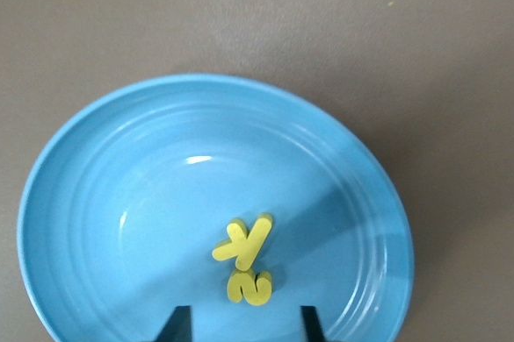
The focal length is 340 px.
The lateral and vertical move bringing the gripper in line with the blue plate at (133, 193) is 5.9 centimeters left and 6.2 centimeters up.
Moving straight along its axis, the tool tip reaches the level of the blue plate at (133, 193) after 1.8 centimeters.
